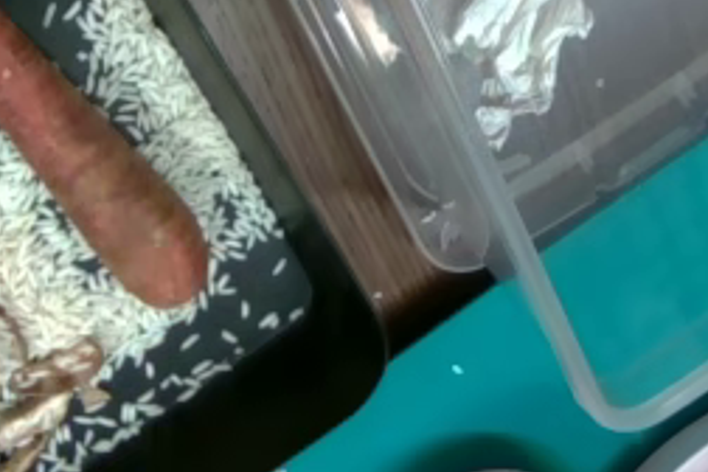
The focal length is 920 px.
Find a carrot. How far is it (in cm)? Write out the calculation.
Pixel: (119, 198)
Edges: (7, 133), (69, 84)
Span in pixels = √((69 - 7)² + (133 - 84)²) = 79 px
Real span ≈ 2.0 cm
Distance from the camera = focal length · real span / span in pixels = 920 · 2.0 / 79 = 23.3 cm
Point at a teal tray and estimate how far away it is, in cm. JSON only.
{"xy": [473, 408], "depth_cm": 35.5}
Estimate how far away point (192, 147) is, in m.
0.272
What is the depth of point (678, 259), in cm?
37.3
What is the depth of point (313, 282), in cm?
30.7
